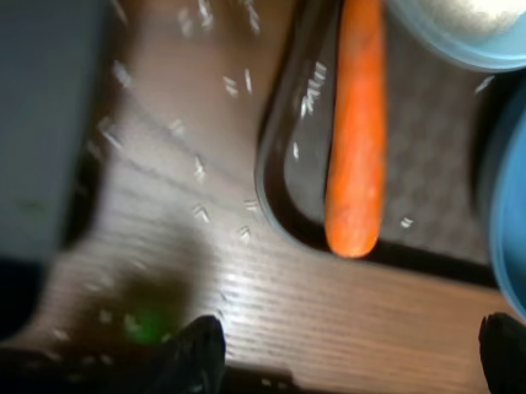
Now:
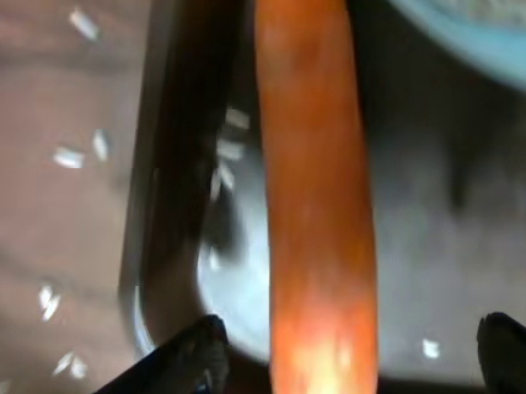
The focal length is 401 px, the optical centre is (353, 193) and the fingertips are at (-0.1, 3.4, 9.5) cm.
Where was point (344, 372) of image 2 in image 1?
[372, 197]
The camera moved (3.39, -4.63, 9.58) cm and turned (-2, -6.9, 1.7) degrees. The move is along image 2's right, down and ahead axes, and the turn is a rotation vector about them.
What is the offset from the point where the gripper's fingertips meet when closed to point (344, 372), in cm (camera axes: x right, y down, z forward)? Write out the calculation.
Same point in image 1: (372, 197)
Lens distortion: small
With the camera's turn undone = (372, 197) rotated by (2, 6.9, -1.7) degrees = (421, 182)
Disparity in y = 182 - 372 = -190 px
Pixels from centre = 182 - 193 = -11 px
Depth = (focal length · move down - pixels from centre · move ahead) / disparity = (401 · (-4.63) - (-11) · 9.58) / (-190) = (-1856.63 - (-105.38)) / (-190) = -1751.25 / (-190) = 9.2 cm
Right of the camera = (x - centre x) · depth / focal length = (344 - 353) · 9.2 / 401 = -0.2 cm
Down from the camera = (y - centre y) · depth / focal length = (372 - 193) · 9.2 / 401 = 4.1 cm
From the fingertips = (right, down, depth) - fingertips = (-0.2, 4.1, 9.2) - (-0.1, 3.4, 9.5) = (-0.1, 0.7, -0.3) cm
Would closing now pinch that exact spot? yes
